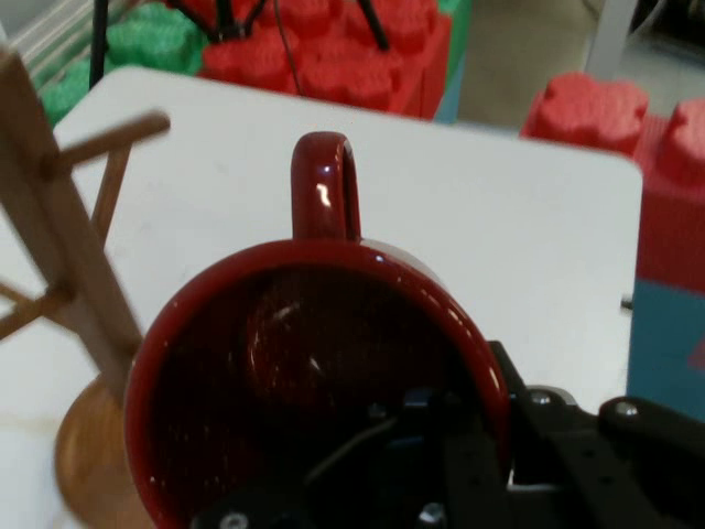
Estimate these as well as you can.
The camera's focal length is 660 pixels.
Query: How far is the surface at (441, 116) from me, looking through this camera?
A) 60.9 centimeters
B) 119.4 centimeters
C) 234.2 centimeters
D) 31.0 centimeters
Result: B) 119.4 centimeters
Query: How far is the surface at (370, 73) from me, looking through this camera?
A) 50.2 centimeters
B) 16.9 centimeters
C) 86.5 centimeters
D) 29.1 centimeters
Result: C) 86.5 centimeters
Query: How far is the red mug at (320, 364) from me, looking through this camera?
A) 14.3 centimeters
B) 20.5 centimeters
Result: B) 20.5 centimeters
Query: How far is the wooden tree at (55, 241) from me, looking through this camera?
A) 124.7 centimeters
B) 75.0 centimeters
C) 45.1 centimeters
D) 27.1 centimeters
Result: D) 27.1 centimeters
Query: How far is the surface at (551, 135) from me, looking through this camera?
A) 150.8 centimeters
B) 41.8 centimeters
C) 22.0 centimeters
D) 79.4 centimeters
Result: D) 79.4 centimeters
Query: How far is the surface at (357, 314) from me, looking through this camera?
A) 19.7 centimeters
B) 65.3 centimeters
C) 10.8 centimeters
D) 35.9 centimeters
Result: A) 19.7 centimeters
